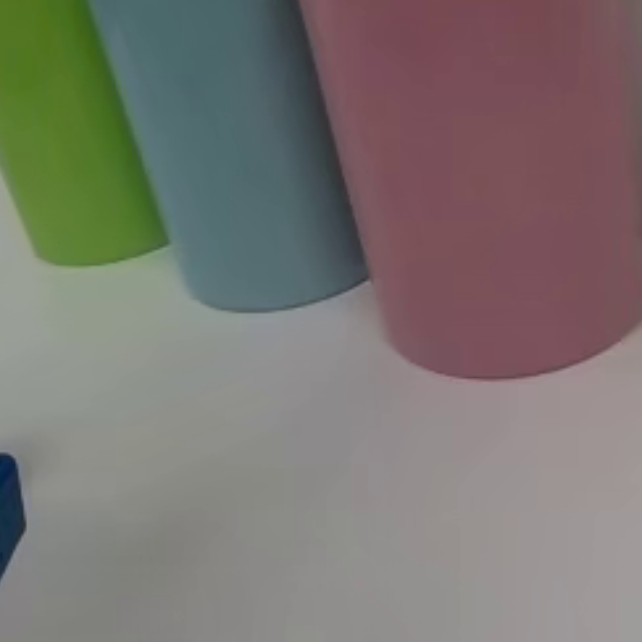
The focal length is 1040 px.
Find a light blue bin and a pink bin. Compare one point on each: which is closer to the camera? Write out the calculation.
Light blue bin: at (206, 43), depth ≈ 55.5 cm
Pink bin: at (477, 82), depth ≈ 46.1 cm
Depths: 46.1 < 55.5
Closer: pink bin
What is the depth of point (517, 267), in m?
0.50
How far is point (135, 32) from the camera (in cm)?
56.2
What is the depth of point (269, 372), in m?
0.57
